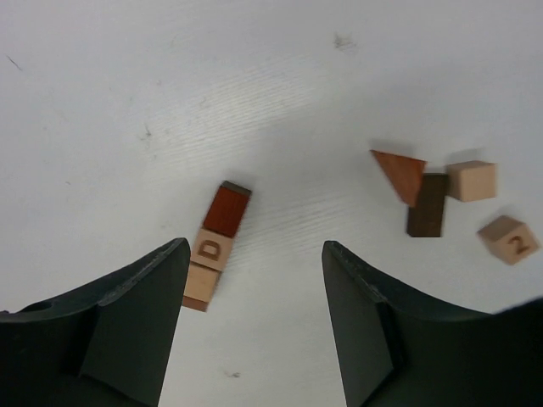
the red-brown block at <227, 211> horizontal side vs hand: left
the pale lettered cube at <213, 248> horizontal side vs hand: left
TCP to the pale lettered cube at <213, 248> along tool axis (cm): 7
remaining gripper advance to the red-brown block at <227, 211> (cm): 9
